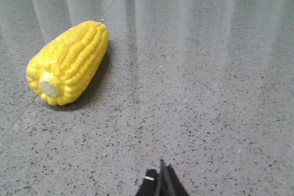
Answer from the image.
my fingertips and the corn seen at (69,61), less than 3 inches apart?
no

